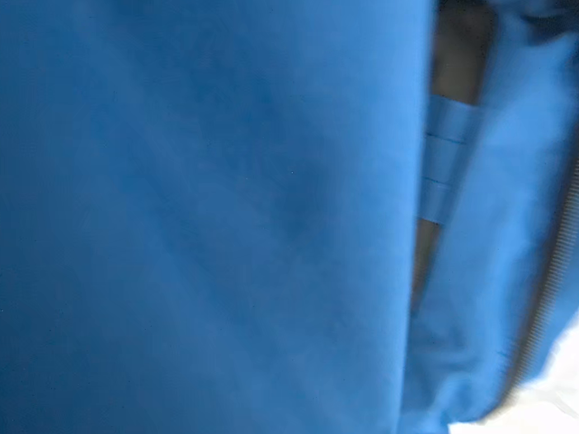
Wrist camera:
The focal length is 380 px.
**Along the viewing direction, how far away is pixel (517, 366) (mm)?**
167 millimeters

**Determine whether pixel (527, 428) or pixel (451, 381) is closer to the camera.**
pixel (451, 381)

**Camera distance of pixel (518, 203) (mm)?**
161 millimeters

**Quick sanity check: pixel (479, 272) more than 73 millimeters out from the camera?**
yep

**Can you tell how far pixel (564, 181) is from the camera (mm)?**
161 millimeters

**Estimate the true distance between pixel (527, 428) and pixel (556, 272). Answer in mm.**
562 millimeters

